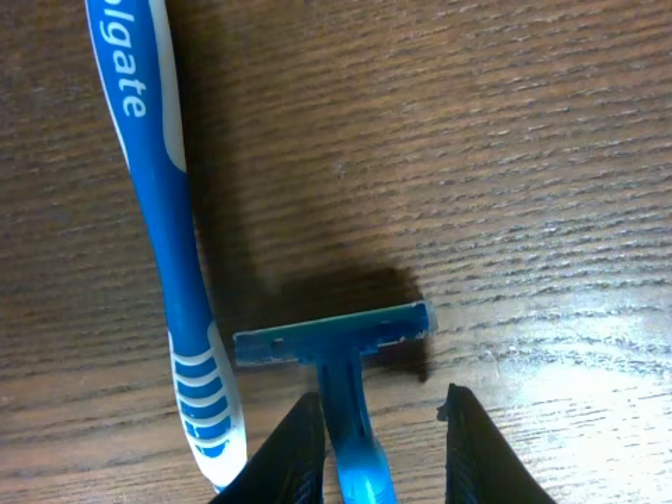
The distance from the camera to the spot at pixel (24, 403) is 4.6 inches.
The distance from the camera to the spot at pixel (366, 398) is 4.2 inches.
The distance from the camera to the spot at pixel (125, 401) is 4.5 inches.
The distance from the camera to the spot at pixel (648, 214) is 3.5 inches.
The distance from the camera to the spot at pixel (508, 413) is 4.2 inches.
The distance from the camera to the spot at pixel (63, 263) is 4.1 inches.
